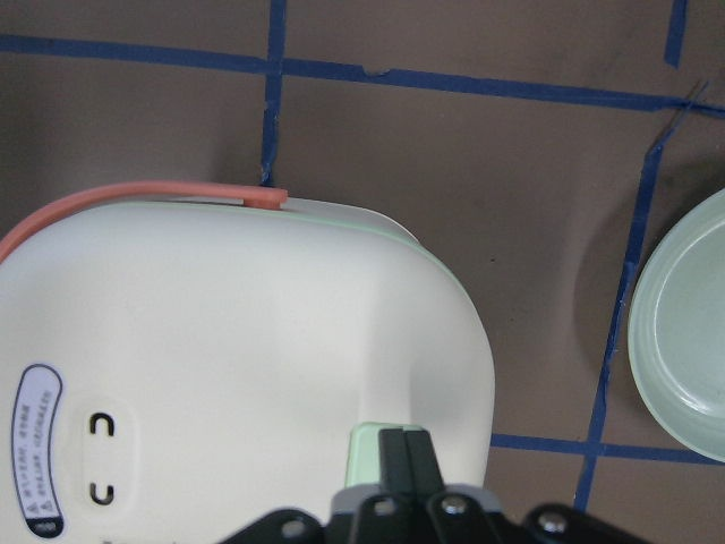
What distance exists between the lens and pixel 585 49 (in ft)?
1.053

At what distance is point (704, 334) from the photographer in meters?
0.348

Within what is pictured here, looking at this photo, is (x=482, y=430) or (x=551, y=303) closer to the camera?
(x=482, y=430)

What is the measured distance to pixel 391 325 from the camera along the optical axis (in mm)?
173

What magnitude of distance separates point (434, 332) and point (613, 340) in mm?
234

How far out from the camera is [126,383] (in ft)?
0.570

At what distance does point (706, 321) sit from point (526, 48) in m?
0.214

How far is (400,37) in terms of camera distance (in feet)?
1.048

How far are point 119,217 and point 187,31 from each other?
0.642ft

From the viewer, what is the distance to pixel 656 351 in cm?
34.5

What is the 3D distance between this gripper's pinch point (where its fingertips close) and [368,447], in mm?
14

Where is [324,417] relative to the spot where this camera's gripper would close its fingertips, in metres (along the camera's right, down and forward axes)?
(-0.026, -0.009, 0.018)

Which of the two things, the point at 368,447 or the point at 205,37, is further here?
the point at 205,37

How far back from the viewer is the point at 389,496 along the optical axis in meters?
0.116

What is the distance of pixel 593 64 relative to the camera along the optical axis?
32.3 centimetres

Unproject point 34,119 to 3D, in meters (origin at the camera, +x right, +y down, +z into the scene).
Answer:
(-0.212, -0.094, 0.329)

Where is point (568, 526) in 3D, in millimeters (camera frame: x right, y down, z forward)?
(39, 51, 103)

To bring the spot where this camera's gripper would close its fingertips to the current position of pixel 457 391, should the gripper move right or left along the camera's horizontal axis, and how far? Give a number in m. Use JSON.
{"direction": "right", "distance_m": 0.019}

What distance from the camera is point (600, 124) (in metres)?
0.330

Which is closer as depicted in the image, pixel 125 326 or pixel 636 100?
pixel 125 326

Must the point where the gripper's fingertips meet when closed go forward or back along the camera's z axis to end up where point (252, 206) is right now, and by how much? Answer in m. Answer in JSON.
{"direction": "forward", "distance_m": 0.035}

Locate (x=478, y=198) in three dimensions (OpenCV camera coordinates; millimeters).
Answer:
(71, -45, 339)

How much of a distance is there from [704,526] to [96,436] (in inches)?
16.75

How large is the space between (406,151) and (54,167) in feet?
0.741

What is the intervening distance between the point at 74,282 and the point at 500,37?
27.3 cm
